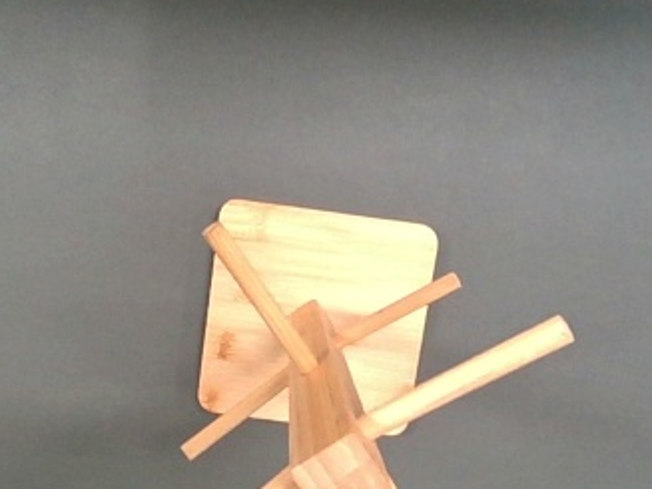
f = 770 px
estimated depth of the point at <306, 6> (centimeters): 58.3
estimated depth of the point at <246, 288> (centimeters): 34.0
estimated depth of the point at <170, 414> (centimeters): 58.6
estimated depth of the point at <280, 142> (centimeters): 58.5
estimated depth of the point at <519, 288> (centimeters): 60.0
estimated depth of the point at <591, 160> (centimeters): 60.0
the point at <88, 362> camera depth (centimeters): 58.1
